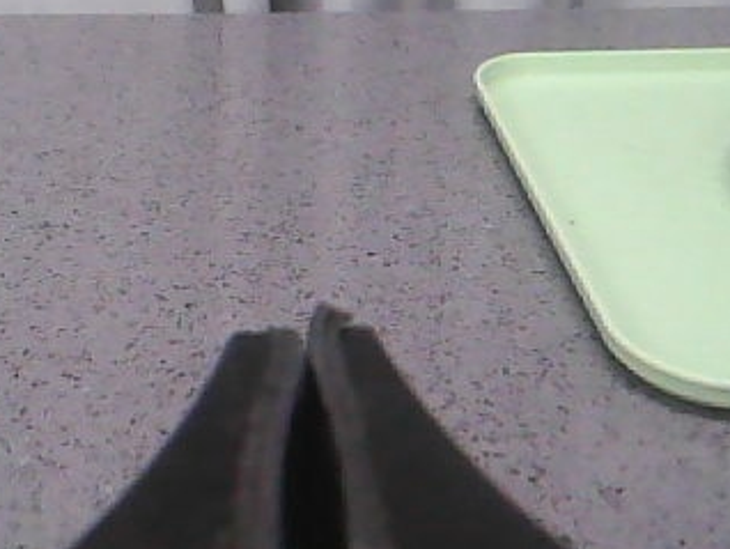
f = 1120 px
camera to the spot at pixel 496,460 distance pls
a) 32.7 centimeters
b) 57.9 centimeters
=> a
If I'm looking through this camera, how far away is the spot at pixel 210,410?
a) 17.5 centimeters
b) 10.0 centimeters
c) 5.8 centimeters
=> b
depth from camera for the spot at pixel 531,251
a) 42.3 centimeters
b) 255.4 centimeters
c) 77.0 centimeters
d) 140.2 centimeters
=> a
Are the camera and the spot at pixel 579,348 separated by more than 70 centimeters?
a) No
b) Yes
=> a
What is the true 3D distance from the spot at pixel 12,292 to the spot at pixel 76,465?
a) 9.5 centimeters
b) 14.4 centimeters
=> a
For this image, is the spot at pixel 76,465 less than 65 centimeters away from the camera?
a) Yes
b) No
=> a
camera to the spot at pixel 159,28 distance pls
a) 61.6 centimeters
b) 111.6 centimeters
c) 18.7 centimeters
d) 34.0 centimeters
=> a
